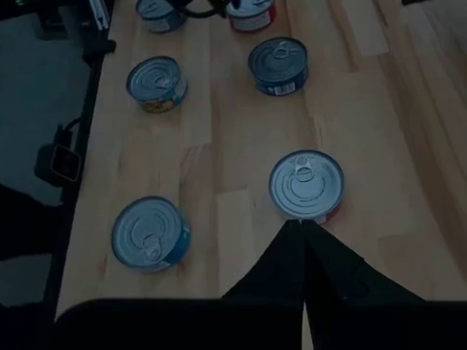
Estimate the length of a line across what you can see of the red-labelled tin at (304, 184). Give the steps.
Real span ≈ 8.2 cm
Edges: (270, 180), (342, 189)
Span in pixels = √((342 − 270)² + (189 − 180)²) = 73 px
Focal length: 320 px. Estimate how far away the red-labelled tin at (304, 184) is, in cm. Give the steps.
Depth = focal length × real span / span in pixels = 320 × 8.2 / 73 = 35.9 cm
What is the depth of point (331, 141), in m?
0.412
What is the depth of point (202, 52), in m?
0.524
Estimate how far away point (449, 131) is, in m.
0.392
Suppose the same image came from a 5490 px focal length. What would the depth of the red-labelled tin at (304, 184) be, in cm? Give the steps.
Depth = focal length × real span / span in pixels = 5490 × 8.2 / 73 = 616.7 cm
